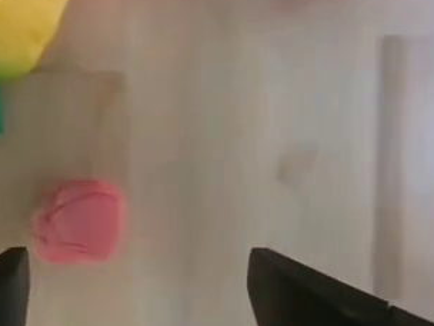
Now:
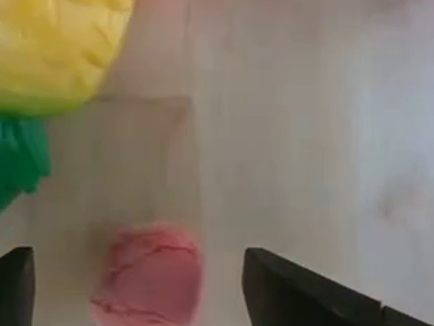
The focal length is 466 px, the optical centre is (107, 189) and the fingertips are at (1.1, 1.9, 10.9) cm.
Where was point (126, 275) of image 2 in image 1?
[60, 214]
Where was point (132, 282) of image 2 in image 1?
[64, 220]
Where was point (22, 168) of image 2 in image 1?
out of view
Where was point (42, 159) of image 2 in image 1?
out of view
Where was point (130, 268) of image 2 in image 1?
[64, 208]
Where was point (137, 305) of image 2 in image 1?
[68, 238]
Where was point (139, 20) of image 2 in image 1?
[76, 6]
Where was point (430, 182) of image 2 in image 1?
[320, 153]
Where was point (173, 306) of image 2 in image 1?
[97, 241]
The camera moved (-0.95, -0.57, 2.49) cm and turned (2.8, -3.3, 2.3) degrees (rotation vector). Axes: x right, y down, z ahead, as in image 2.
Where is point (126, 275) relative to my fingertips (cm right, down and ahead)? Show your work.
In image 1: (60, 214)
Lens distortion: small
Corrected for the turn = (60, 214) rotated by (-2.8, 3.3, -2.3) degrees = (88, 238)
Shift in x = 88 - 126 = -38 px
Pixels from centre = 88 - 107 = -19 px
Depth = (focal length * move right - pixels from centre * move ahead) / shift = (466 * (-0.95) - (-19) * 2.49) / (-38) = (-442.7 - (-47.31)) / (-38) = -395.39 / (-38) = 10.4 cm
Right of the camera = (x - centre x) * depth / focal length = (126 - 107) * 10.4 / 466 = 0.4 cm
Down from the camera = (y - centre y) * depth / focal length = (275 - 189) * 10.4 / 466 = 1.9 cm
Offset = (right, down, depth) - fingertips = (0.4, 1.9, 10.4) - (1.1, 1.9, 10.9) = (-0.7, 0.0, -0.5) cm
If I closed now, would that point be between the fingertips? yes
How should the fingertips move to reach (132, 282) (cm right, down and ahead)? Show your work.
In image 1: (64, 220)
Lens distortion: small
Corrected for the turn = (64, 220) rotated by (-2.8, 3.3, -2.3) degrees = (93, 244)
Shift in x = 93 - 132 = -39 px
Pixels from centre = 93 - 107 = -14 px
Depth = (focal length * move right - pixels from centre * move ahead) / shift = (466 * (-0.95) - (-14) * 2.49) / (-39) = (-442.7 - (-34.86)) / (-39) = -407.84 / (-39) = 10.5 cm
Right of the camera = (x - centre x) * depth / focal length = (132 - 107) * 10.5 / 466 = 0.6 cm
Down from the camera = (y - centre y) * depth / focal length = (282 - 189) * 10.5 / 466 = 2.1 cm
Offset = (right, down, depth) - fingertips = (0.6, 2.1, 10.5) - (1.1, 1.9, 10.9) = (-0.5, 0.2, -0.4) cm
If I closed now, would that point be between the fingertips? yes
